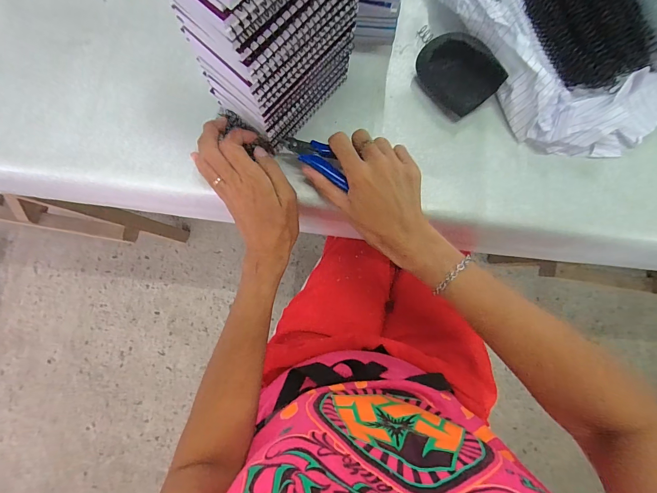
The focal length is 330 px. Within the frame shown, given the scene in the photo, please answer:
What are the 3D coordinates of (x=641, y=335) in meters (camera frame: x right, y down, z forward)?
(1.067, 0.302, 1.131)

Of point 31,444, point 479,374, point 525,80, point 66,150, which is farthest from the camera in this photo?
point 31,444

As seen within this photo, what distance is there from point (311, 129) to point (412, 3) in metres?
0.20

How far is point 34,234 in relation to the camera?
44.95 inches

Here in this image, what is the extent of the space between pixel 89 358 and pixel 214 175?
1.14 meters

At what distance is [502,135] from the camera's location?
0.37 metres

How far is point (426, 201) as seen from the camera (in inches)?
14.54

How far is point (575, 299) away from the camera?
1191 mm

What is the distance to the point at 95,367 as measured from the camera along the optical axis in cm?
111.8

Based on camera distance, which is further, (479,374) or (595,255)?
(479,374)

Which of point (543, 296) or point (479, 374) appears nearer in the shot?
point (479, 374)

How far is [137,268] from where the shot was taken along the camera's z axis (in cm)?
117.4

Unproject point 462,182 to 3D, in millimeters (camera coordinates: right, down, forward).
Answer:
(148, -70, 367)

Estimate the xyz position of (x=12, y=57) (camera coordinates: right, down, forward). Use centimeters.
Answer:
(-38.7, -23.1, 40.6)

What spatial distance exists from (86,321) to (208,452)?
1111mm

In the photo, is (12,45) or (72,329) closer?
(12,45)

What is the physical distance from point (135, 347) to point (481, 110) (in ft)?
4.04

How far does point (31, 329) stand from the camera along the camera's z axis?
1143 mm

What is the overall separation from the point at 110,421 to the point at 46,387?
0.838 feet

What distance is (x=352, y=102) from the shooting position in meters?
0.39

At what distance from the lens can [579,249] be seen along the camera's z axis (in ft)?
1.29

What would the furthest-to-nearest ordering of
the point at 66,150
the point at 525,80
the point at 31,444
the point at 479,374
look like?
the point at 31,444 > the point at 479,374 > the point at 66,150 > the point at 525,80

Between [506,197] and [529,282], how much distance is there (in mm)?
953
